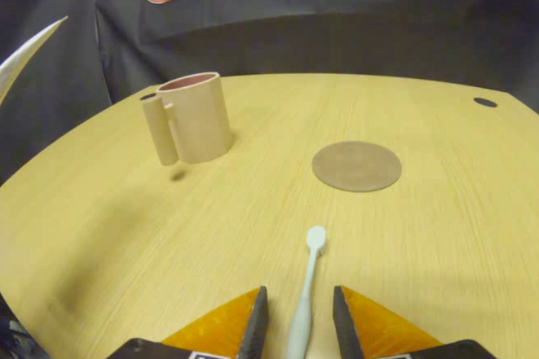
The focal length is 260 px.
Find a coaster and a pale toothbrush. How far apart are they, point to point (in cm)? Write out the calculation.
Coaster: at (356, 165), depth ≈ 26.8 cm
Pale toothbrush: at (297, 335), depth ≈ 12.2 cm
Difference in the image plane ≈ 13.0 cm
Depth difference = 26.8 - 12.2 = 14.6 cm
Distance = √(difference in the image plane² + depth difference²) = √(13.0² + 14.6²) = 19.5 cm
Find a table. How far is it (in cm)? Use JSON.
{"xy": [474, 246], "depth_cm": 16.9}
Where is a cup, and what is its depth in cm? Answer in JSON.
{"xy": [192, 117], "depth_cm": 25.5}
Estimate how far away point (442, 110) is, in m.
0.400
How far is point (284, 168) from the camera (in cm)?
27.3
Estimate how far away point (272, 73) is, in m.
0.683
